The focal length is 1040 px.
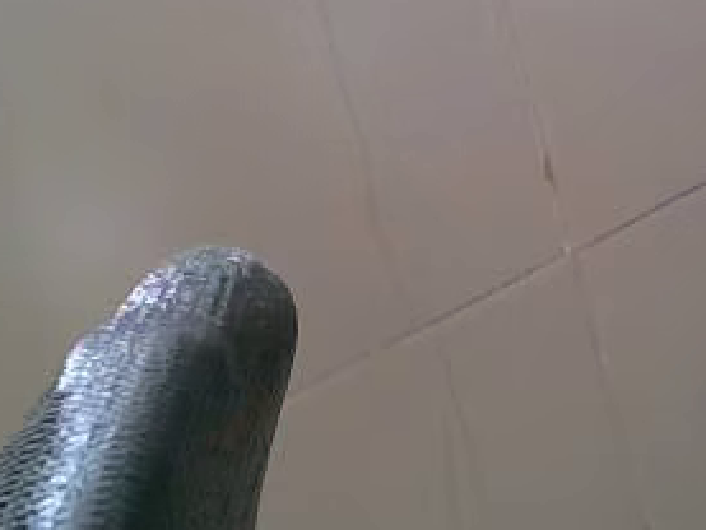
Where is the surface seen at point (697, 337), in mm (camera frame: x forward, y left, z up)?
(319, -109, -23)

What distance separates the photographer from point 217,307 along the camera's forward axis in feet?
0.290

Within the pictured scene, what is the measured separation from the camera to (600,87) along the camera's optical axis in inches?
10.52

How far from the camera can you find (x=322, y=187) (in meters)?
0.254

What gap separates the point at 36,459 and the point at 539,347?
241 millimetres

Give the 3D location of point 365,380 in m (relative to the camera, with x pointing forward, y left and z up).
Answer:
(0.283, -0.004, -0.031)

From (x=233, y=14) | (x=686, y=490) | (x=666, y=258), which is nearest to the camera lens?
(x=233, y=14)

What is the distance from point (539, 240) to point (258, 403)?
0.200m

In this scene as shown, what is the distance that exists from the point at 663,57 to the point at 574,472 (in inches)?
5.30

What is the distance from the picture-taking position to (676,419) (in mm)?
331

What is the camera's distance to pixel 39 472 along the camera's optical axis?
6.8 centimetres

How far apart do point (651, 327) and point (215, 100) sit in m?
0.153

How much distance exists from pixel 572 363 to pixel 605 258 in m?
0.034

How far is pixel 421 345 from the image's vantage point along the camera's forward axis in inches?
11.20

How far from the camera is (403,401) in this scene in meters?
0.291

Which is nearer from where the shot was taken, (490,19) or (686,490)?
(490,19)

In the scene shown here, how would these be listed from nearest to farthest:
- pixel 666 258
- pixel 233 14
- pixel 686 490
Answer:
pixel 233 14 < pixel 666 258 < pixel 686 490

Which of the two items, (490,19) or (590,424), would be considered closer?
(490,19)

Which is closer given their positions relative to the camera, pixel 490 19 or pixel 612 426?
pixel 490 19

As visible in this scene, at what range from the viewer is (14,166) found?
23.0 centimetres

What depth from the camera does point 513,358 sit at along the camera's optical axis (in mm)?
298

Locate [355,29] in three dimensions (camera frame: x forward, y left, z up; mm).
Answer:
(239, -1, 55)
